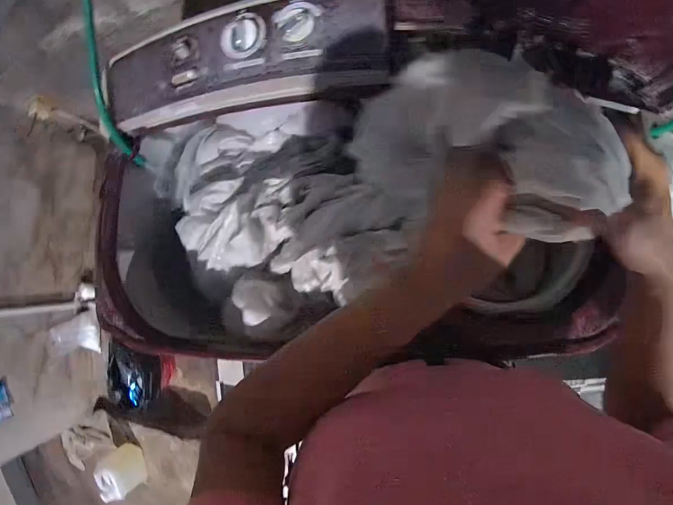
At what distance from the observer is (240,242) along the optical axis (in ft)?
1.843

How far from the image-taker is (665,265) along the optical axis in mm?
165

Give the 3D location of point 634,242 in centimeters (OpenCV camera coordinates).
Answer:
(18.7, -1.1, 16.3)

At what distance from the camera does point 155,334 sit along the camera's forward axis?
21.24 inches

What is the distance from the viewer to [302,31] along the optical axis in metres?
0.393

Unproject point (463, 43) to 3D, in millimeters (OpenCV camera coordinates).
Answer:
(132, -252, 339)

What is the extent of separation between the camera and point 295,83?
0.449 meters

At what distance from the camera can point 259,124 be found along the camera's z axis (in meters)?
0.634

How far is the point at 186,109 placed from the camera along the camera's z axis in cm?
48.6

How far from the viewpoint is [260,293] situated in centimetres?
52.7

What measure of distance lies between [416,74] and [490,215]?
13.5 cm

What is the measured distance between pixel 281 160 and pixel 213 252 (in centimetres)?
20.4

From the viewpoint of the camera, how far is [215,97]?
0.472m

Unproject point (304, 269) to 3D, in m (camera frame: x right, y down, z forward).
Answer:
(-0.048, 0.025, 0.529)
